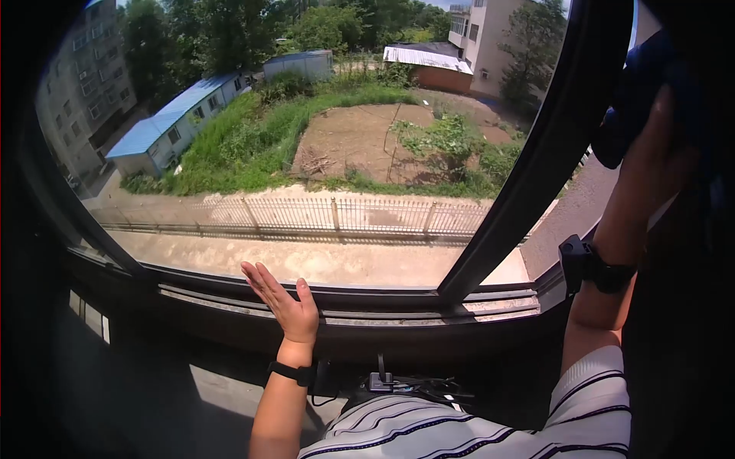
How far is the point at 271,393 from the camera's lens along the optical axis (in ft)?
0.987

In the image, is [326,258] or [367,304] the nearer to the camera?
[367,304]

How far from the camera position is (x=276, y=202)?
605.3 cm

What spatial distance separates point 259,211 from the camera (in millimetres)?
5988

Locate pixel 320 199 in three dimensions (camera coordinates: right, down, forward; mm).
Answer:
(-1150, -869, 5828)

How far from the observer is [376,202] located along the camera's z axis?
633.9 cm

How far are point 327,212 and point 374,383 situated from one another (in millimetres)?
5973

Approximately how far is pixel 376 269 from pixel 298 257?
181 mm

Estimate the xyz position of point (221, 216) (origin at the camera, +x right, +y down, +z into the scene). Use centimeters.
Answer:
(-440.0, -54.0, 618.8)

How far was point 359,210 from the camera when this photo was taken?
6.316 m

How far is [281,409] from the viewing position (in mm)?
291

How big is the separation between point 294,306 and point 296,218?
6.142 meters

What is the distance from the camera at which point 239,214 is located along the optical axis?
20.323 feet

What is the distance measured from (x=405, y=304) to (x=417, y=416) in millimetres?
210

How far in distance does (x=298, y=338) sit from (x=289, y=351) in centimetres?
2.8

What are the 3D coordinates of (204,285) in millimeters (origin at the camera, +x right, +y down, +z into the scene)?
(-363, 115, 430)

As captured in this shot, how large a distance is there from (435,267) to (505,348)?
1292 mm

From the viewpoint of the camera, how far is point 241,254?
524 mm

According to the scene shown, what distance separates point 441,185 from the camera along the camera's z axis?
28.527 feet
